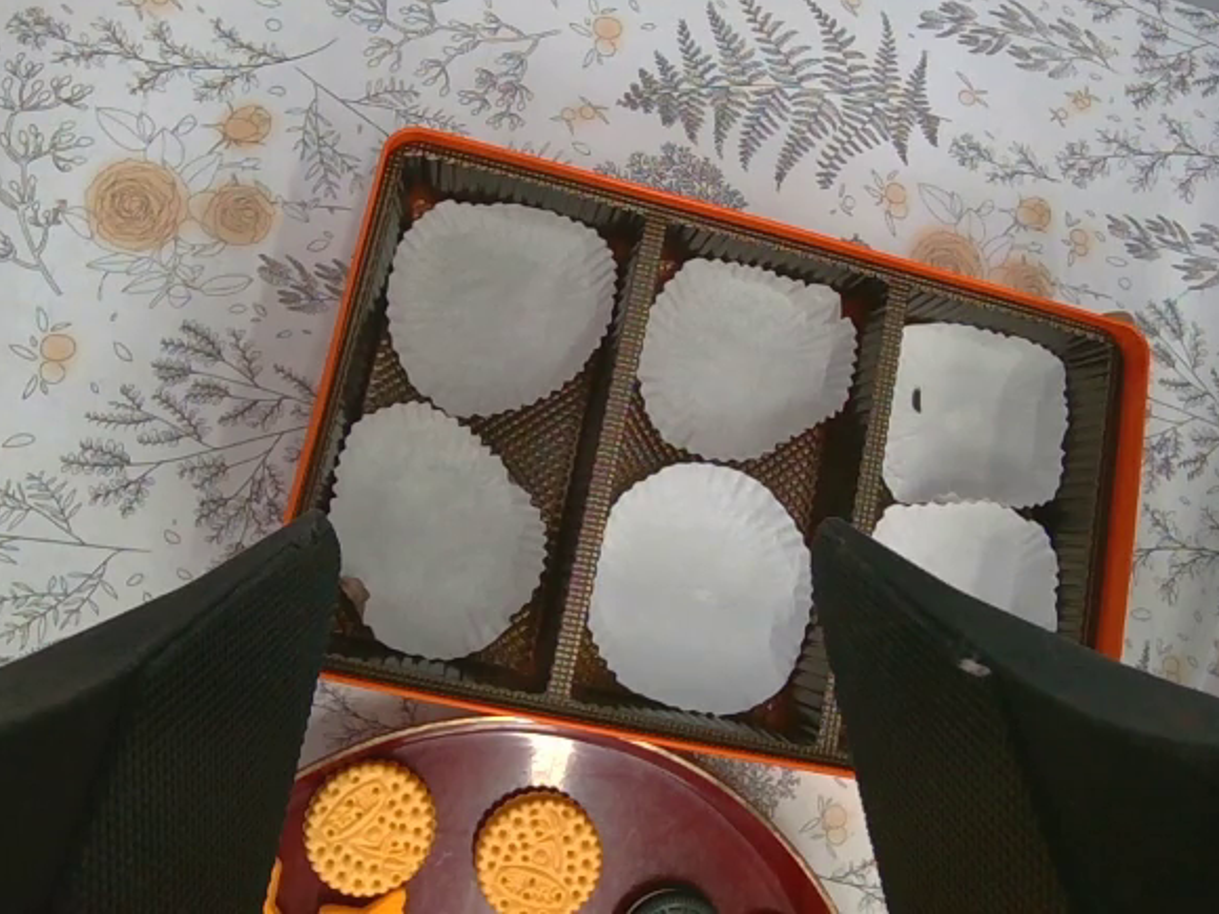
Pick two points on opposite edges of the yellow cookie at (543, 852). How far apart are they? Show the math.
True size ~ 4.8 cm
Endpoints: (476, 852), (602, 852)
Size in the image = 602 - 476 = 126 px
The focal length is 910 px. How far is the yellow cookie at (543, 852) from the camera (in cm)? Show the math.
Depth = focal length * true size / size in the image = 910 * 4.8 / 126 = 34.7 cm
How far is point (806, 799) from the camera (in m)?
0.378
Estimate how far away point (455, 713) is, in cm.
35.7
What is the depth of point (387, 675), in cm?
31.3
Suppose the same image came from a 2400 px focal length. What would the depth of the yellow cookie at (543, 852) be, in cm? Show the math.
Depth = focal length * true size / size in the image = 2400 * 4.8 / 126 = 91.4 cm
